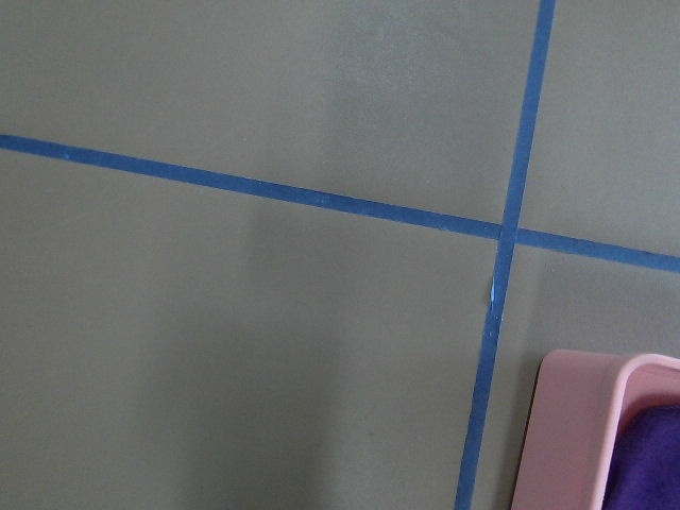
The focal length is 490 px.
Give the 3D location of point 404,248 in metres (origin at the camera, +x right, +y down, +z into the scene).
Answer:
(0.040, -0.003, 0.313)

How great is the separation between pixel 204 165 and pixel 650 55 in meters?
0.299

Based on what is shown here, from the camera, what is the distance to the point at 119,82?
1.061 ft

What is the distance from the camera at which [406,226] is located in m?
0.314

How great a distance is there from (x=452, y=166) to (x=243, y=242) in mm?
142

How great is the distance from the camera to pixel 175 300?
313 millimetres

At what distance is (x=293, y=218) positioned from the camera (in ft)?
1.035

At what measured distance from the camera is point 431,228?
31.4 centimetres

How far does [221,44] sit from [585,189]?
0.255m

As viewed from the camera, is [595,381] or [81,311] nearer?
[595,381]

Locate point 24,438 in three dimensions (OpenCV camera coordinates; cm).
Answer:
(-20.0, 11.7, 30.9)

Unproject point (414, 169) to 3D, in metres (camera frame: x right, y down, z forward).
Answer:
(0.047, -0.054, 0.316)

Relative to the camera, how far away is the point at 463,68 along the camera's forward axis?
0.320 meters

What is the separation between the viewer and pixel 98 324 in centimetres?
31.3

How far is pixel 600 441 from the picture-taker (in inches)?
8.10

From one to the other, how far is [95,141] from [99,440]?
0.191 m

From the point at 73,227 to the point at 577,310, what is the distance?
0.326 m

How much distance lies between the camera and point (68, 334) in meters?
0.313

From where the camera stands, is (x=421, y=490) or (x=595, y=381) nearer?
(x=595, y=381)

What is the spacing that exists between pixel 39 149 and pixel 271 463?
252mm

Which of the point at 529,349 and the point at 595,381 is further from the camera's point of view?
the point at 529,349
